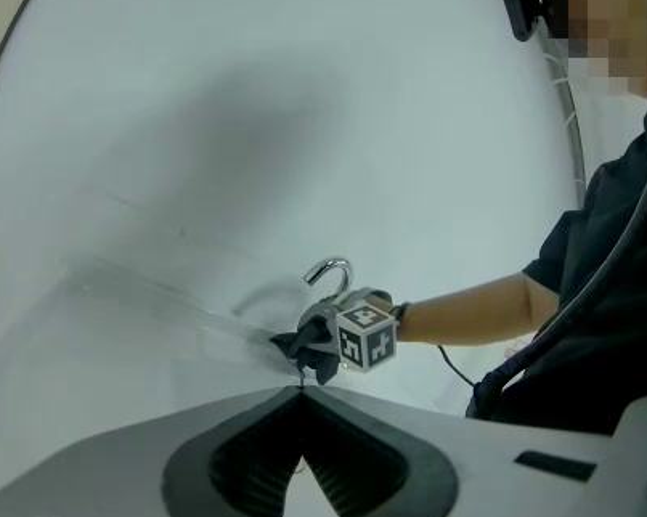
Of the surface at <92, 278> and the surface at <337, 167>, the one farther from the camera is the surface at <337, 167>.
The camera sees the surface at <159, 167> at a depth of 356 millimeters.
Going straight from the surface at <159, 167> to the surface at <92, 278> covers 231 millimeters.
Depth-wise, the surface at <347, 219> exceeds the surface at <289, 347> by 88 millimeters.
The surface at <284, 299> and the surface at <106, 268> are 373 millimeters apart.
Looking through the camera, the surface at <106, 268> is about 342 millimeters away.
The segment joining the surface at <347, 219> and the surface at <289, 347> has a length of 314 millimeters.
